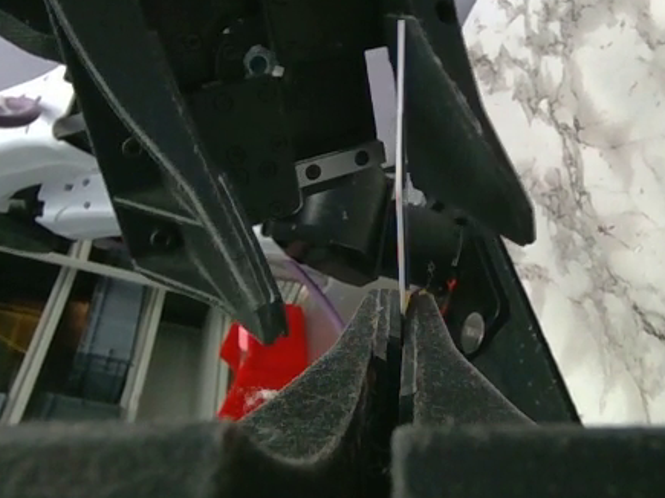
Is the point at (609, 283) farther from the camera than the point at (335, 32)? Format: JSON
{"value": true}

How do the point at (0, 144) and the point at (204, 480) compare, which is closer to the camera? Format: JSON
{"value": "point at (204, 480)"}

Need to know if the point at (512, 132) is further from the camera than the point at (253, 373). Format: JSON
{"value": false}

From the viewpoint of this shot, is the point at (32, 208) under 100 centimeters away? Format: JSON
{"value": true}

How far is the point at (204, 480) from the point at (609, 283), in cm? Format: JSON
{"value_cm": 35.6}

